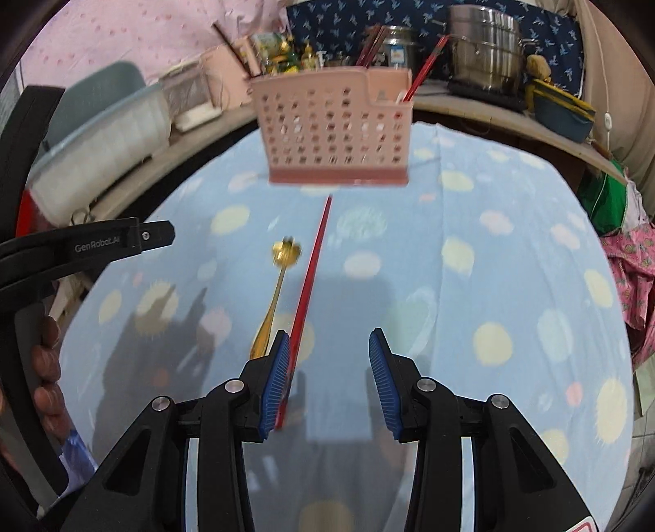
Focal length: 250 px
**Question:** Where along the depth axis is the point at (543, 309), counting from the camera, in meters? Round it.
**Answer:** 0.16 meters

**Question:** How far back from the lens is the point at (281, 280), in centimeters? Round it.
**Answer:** 22 centimeters

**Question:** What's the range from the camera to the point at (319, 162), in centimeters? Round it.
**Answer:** 29 centimeters

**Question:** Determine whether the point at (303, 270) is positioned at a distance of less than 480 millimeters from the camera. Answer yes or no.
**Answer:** yes

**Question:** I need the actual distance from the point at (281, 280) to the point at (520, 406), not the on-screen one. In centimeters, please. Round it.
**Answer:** 22 centimeters

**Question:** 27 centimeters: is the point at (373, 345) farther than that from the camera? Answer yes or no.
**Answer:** no

